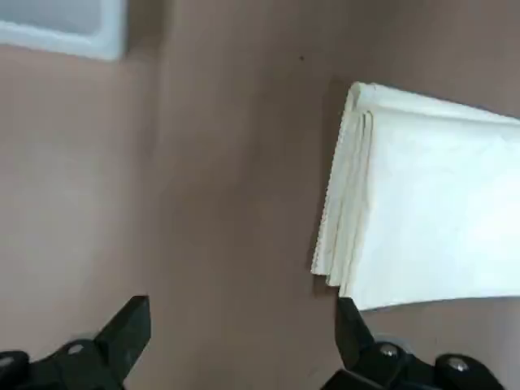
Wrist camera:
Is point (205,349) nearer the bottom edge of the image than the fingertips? yes
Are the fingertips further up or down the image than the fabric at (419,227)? down
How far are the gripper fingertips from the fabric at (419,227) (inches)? 12 in
